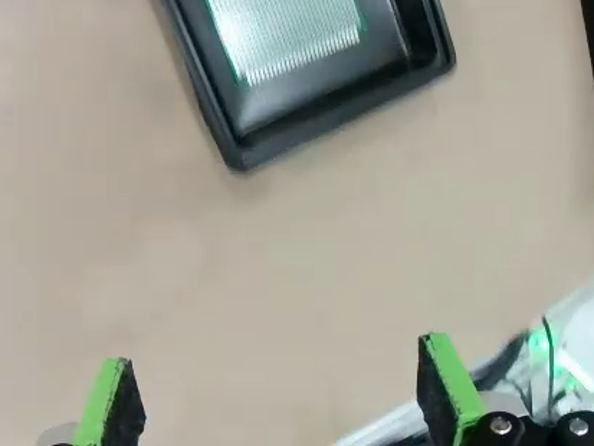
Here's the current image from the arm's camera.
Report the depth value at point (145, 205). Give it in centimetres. 27.5 cm or so.
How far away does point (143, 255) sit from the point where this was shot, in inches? Somewhere near 11.2 in.
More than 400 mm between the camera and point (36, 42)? No.
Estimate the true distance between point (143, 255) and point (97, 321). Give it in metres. They're about 0.052 m apart.
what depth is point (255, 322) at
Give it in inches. About 12.8 in from the camera.
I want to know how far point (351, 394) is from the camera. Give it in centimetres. Roughly 37.5 cm from the viewpoint.
